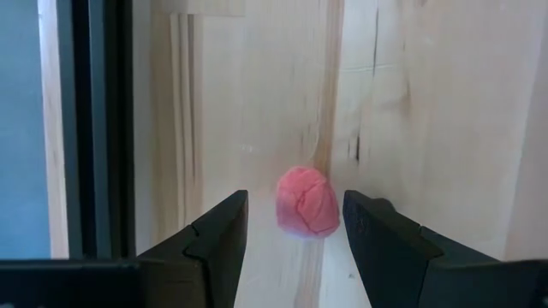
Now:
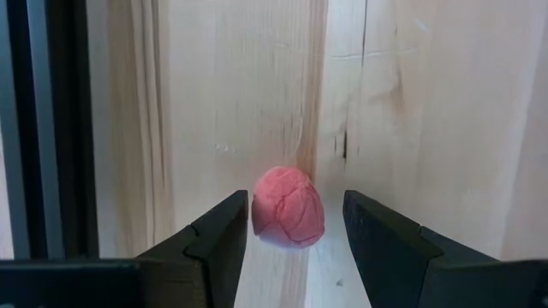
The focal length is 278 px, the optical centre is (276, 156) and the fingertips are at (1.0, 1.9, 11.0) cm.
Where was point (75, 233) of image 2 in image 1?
[118, 224]
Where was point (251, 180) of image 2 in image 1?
[272, 177]
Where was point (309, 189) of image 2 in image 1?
[325, 186]
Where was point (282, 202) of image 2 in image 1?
[302, 197]
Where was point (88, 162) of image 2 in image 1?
[130, 161]
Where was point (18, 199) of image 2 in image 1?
[73, 195]
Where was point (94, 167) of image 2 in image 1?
[134, 165]
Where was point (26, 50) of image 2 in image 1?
[86, 66]
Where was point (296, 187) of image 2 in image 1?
[314, 185]
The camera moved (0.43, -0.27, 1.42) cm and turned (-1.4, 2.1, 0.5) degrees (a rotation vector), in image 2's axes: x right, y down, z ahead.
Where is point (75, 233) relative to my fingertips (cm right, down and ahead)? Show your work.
Match in image 1: (118, 224)
Lens distortion: small
Without the rotation = (118, 224) rotated by (1.4, -2.1, -0.5) degrees = (106, 220)
Disparity in x = 106 - 75 = 31 px
Pixels from centre = 106 - 276 = -170 px
Depth = (focal length * move right - pixels from centre * move ahead) / disparity = (278 * 0.43 - (-170) * 1.42) / 31 = (119.54 - (-241.4)) / 31 = 360.94 / 31 = 11.6 cm
Right of the camera = (x - centre x) * depth / focal length = (75 - 276) * 11.6 / 278 = -8.4 cm
Down from the camera = (y - centre y) * depth / focal length = (233 - 156) * 11.6 / 278 = 3.2 cm
Offset = (right, down, depth) - fingertips = (-8.4, 3.2, 11.6) - (1.0, 1.9, 11.0) = (-9.4, 1.3, 0.6) cm
Between the fingers? no
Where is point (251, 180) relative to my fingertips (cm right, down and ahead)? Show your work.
Match in image 1: (272, 177)
Lens distortion: small
Without the rotation = (272, 177) rotated by (1.4, -2.1, -0.5) degrees = (262, 170)
Disparity in x = 262 - 251 = 11 px
Pixels from centre = 262 - 276 = -14 px
Depth = (focal length * move right - pixels from centre * move ahead) / disparity = (278 * 0.43 - (-14) * 1.42) / 11 = (119.54 - (-19.88)) / 11 = 139.42 / 11 = 12.7 cm
Right of the camera = (x - centre x) * depth / focal length = (251 - 276) * 12.7 / 278 = -1.1 cm
Down from the camera = (y - centre y) * depth / focal length = (180 - 156) * 12.7 / 278 = 1.1 cm
Offset = (right, down, depth) - fingertips = (-1.1, 1.1, 12.7) - (1.0, 1.9, 11.0) = (-2.1, -0.8, 1.7) cm
Between the fingers? no
